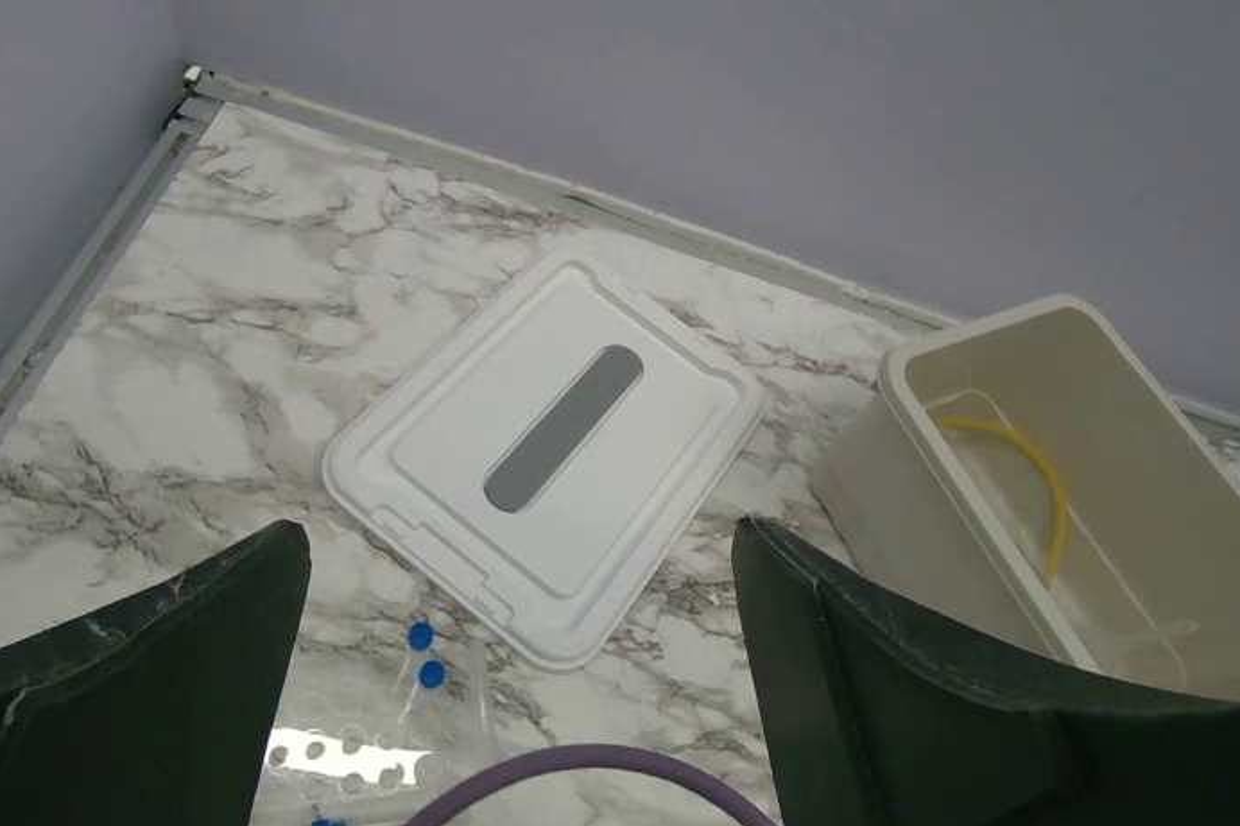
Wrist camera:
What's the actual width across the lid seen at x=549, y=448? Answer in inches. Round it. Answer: 8
